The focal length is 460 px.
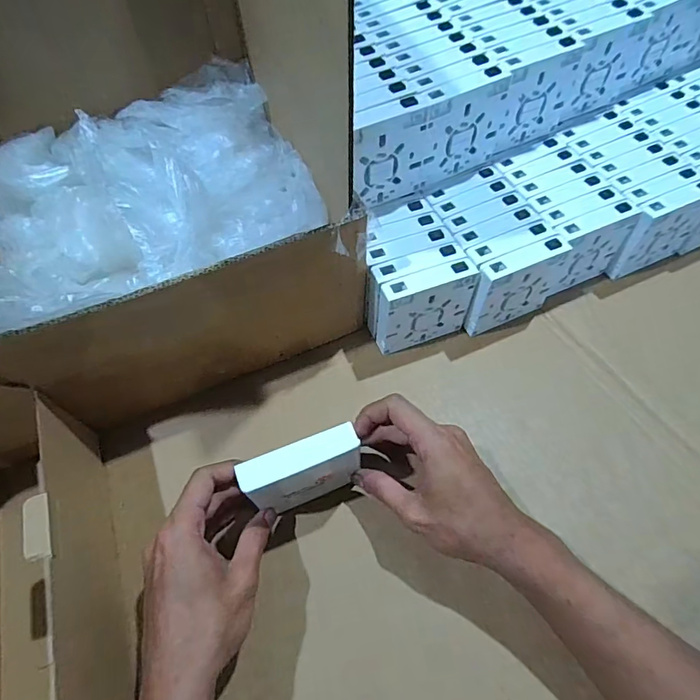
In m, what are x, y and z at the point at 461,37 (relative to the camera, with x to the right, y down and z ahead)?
(0.103, -0.292, 0.439)

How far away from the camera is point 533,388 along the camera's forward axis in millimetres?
438

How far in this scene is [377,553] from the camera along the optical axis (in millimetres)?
361

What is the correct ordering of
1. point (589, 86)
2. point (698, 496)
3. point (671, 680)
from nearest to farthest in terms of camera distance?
point (671, 680) → point (698, 496) → point (589, 86)

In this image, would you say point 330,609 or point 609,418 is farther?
point 609,418

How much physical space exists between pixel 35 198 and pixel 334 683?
1.507ft

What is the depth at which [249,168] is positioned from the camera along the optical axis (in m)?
0.44

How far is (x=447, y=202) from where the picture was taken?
0.45 meters

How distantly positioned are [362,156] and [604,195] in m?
0.24

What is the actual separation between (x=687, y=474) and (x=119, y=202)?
0.51 m

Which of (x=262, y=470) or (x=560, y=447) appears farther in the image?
(x=560, y=447)

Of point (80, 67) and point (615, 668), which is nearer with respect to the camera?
point (615, 668)

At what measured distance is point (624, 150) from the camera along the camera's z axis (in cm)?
48.3

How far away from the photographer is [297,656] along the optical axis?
327 mm

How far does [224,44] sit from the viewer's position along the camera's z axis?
18.91 inches

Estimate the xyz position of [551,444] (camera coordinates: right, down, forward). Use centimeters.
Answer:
(17.4, 8.2, 40.8)

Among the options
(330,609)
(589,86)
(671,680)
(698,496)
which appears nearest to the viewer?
(671,680)

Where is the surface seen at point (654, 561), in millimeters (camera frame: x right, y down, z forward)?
(227, 158, 356)

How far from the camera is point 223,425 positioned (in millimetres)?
417

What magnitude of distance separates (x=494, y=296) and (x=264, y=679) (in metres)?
0.35

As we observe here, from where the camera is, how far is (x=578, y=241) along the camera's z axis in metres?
0.43

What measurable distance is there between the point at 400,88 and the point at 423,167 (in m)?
0.07

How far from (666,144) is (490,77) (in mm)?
218
